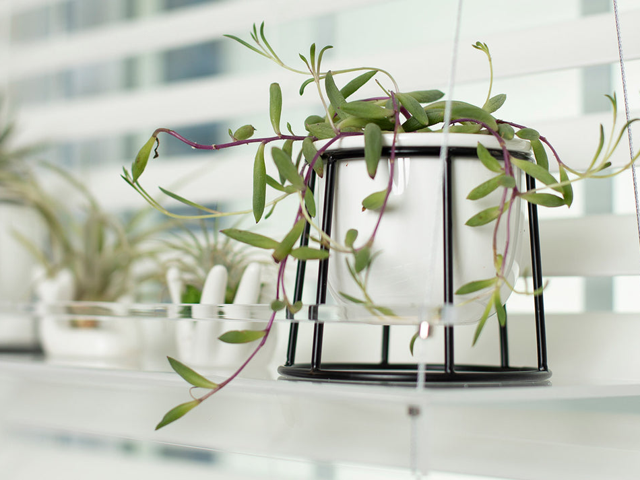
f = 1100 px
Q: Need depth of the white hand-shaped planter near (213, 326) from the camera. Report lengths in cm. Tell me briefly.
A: The camera is 61.2 cm from the white hand-shaped planter near (213, 326).
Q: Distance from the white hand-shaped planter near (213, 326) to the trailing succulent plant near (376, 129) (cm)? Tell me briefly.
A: I'd say 19.9 cm.
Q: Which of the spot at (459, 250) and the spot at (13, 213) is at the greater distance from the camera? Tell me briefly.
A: The spot at (13, 213), I'd say.
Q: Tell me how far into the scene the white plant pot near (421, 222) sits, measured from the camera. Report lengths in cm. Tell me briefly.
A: The depth is 46.2 cm.
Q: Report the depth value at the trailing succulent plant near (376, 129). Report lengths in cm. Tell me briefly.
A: It's roughly 45.3 cm from the lens.
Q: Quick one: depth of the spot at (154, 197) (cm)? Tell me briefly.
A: Roughly 77.4 cm from the viewpoint.
